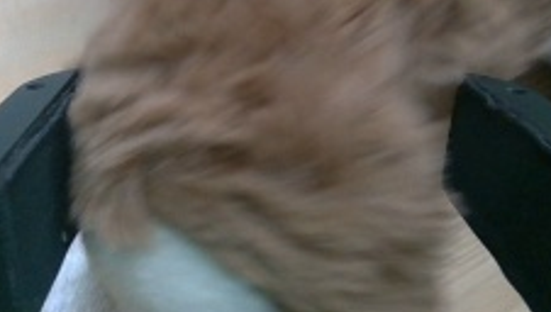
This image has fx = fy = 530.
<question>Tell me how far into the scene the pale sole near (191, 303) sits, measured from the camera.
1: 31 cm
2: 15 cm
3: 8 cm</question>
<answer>3</answer>
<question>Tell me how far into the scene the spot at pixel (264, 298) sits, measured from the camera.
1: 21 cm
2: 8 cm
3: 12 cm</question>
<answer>2</answer>
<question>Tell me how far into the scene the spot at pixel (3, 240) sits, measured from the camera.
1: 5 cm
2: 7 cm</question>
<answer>2</answer>
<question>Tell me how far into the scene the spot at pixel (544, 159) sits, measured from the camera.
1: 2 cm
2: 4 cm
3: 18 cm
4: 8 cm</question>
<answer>4</answer>
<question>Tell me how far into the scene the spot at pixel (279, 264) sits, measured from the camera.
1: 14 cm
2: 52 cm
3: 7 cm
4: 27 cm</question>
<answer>3</answer>
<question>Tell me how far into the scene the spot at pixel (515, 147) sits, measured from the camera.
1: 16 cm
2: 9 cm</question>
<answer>2</answer>
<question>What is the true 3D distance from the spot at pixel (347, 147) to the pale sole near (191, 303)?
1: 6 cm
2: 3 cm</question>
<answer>2</answer>
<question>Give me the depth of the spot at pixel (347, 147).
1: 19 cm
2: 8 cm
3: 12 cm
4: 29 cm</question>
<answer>2</answer>
